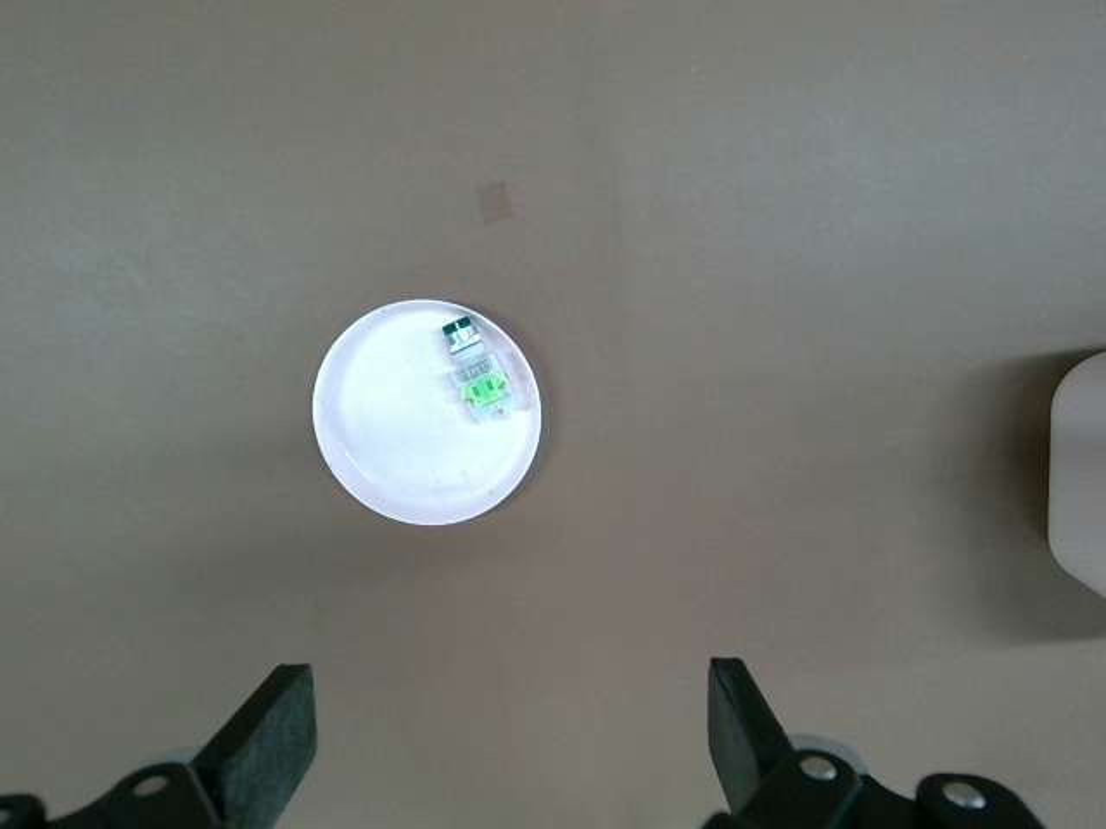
Width-wise, the small white plate at pixel (401, 441) comes in at 18 cm.
The camera is separated from the small white plate at pixel (401, 441) by 56 cm.
